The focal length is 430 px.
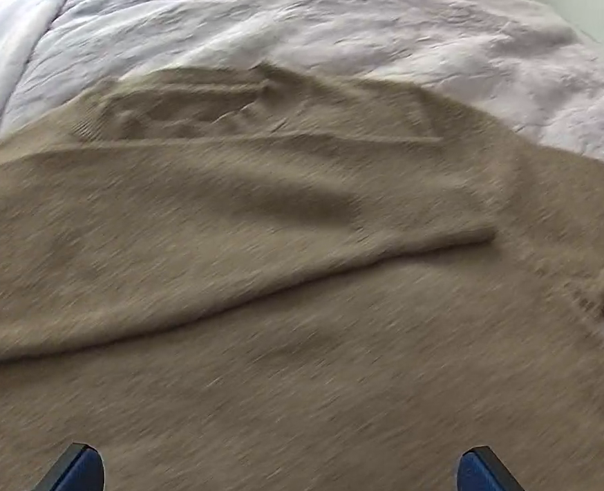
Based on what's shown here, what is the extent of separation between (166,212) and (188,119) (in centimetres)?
8.3

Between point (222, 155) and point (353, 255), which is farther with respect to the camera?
point (222, 155)

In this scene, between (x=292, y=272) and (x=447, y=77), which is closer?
(x=292, y=272)

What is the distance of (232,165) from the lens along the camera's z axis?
0.239 metres

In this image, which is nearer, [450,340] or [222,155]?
[450,340]

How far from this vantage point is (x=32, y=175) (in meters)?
0.221

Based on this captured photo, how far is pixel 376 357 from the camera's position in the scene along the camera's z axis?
178 mm

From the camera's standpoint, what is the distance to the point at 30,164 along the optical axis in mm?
225

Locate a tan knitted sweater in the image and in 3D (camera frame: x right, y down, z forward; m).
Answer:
[246, 377], at (-0.023, 0.054, 0.169)

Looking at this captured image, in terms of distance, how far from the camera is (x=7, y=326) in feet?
0.555

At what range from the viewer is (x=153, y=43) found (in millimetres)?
325

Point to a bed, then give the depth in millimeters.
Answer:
[412, 25], 365 millimeters

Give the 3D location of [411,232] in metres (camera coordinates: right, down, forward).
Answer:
(0.058, -0.008, 0.223)

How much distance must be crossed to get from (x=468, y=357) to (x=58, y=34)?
476 mm

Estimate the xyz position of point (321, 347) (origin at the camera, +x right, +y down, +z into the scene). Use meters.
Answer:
(0.009, 0.044, 0.180)

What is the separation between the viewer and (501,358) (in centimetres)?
18.1

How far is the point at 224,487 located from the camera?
0.455 ft

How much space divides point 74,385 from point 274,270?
0.347 ft

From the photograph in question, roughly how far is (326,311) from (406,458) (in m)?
0.074
